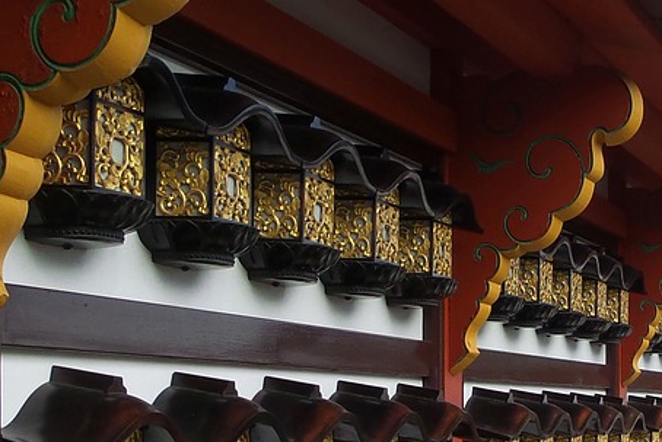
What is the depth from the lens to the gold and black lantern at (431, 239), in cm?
358.8
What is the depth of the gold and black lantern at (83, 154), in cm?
218.0
